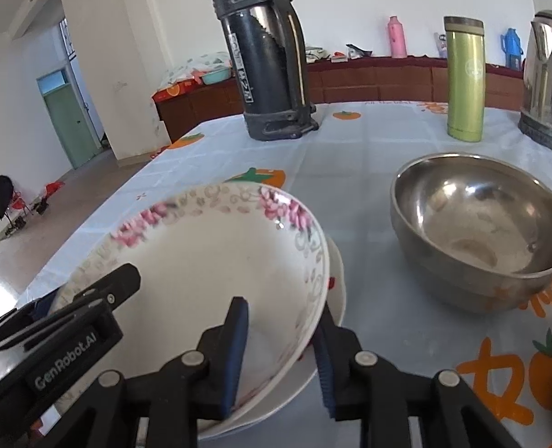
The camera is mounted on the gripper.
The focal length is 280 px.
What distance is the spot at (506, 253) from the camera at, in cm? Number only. 13.7
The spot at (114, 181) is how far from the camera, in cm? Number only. 314.4
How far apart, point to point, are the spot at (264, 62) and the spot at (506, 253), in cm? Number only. 38.8
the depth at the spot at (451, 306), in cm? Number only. 14.6
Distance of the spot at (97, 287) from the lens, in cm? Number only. 12.4
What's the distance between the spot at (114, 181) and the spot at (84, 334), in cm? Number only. 370.9
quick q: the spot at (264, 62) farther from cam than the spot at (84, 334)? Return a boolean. true
